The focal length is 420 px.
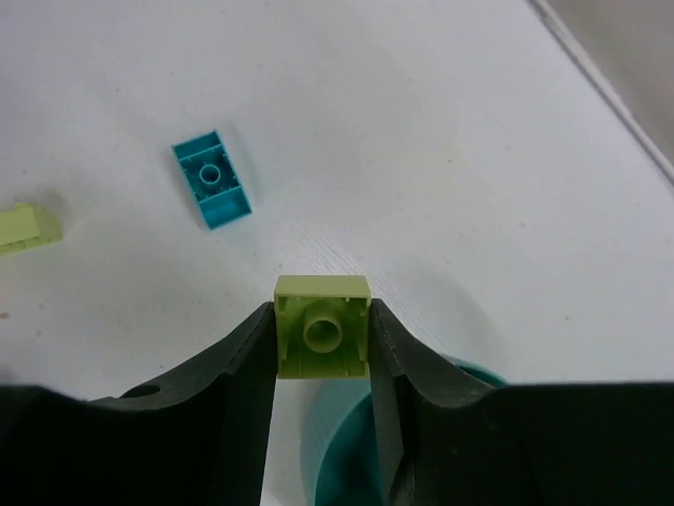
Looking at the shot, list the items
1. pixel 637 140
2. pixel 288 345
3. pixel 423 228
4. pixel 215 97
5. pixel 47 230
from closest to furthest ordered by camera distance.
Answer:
pixel 288 345 → pixel 47 230 → pixel 215 97 → pixel 423 228 → pixel 637 140

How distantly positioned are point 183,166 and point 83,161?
0.084m

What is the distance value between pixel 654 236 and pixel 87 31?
51.0cm

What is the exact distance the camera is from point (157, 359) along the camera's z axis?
0.293 meters

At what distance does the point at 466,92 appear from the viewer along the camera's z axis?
358mm

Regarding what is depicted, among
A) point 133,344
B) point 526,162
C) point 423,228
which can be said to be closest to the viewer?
point 133,344

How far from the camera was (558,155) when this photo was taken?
14.69 inches

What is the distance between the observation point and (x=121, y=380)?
0.943 ft

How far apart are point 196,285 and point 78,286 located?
0.079m

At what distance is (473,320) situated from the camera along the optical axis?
34.5 cm

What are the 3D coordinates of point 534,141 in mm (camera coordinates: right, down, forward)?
(174, -102, 369)

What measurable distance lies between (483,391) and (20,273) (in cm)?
31.9

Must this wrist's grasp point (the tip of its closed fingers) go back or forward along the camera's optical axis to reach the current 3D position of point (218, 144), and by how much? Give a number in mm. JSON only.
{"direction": "forward", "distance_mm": 121}

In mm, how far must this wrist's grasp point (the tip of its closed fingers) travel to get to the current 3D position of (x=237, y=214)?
160

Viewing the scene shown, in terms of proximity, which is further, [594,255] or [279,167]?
[594,255]

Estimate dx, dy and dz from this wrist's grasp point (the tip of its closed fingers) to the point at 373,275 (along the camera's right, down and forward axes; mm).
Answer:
(32, -4, 180)

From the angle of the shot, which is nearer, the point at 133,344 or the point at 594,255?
the point at 133,344

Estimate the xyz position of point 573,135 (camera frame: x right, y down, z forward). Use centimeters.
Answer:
(21.5, -11.0, 37.8)

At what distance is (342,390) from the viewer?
0.255m

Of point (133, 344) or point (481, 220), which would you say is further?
point (481, 220)

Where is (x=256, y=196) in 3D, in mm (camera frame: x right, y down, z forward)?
(-62, -45, 314)

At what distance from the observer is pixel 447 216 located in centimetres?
34.6

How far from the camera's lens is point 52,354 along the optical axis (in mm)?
280

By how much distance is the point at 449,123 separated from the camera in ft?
1.155

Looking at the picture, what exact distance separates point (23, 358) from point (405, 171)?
307 millimetres

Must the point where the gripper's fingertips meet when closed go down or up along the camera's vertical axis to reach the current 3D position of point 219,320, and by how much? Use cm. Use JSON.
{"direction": "down", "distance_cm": 2.8}

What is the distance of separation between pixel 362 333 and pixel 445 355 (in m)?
0.212
